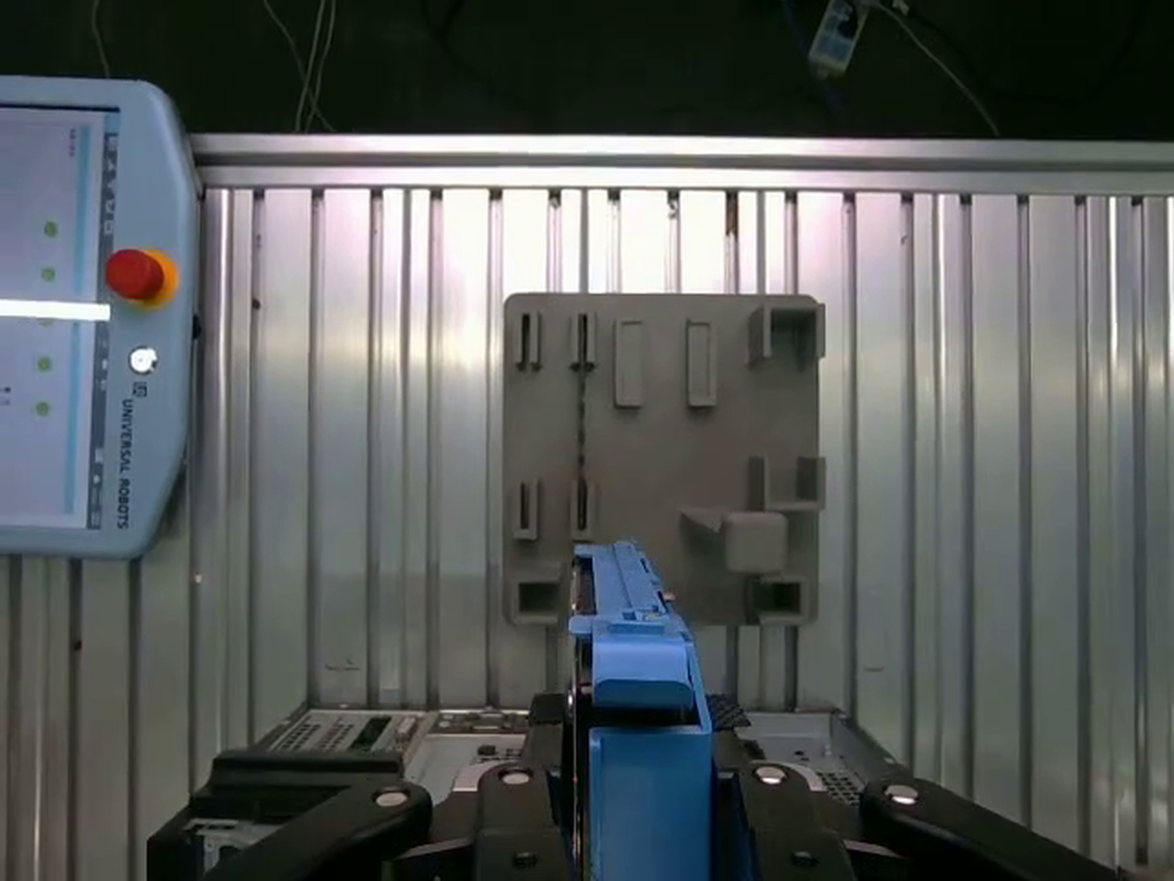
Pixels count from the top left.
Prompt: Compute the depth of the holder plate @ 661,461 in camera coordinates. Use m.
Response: 0.478

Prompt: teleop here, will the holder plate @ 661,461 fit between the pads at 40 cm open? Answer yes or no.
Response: Yes.

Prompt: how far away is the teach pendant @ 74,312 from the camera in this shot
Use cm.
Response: 45.0

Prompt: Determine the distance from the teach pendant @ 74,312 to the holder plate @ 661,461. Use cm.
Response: 38.2

